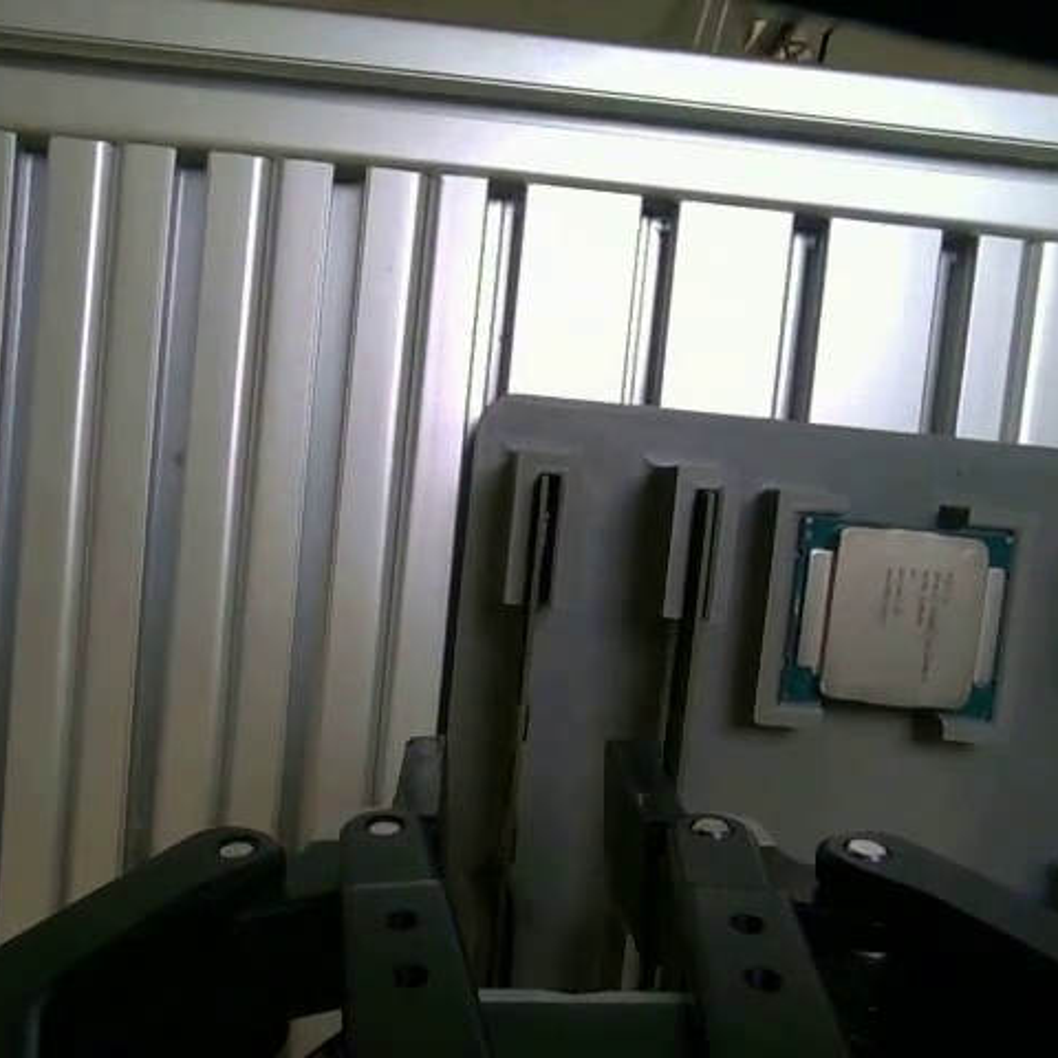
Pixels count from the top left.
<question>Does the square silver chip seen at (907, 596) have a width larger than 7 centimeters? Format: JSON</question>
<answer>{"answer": false}</answer>
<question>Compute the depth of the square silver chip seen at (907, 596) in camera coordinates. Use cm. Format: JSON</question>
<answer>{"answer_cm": 20.6}</answer>
